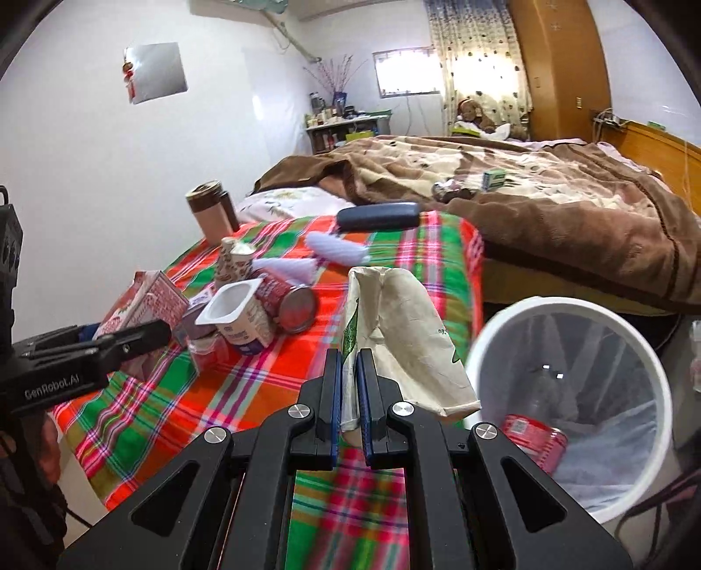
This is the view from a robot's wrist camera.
The direct distance between the paper bag at <390, 317> and the red can at <290, 303> works out to 15 centimetres.
A gripper closing on the red can at <290, 303> needs an opening of about 4 centimetres.
From the lens, the red can at <290, 303> is about 26 centimetres away.
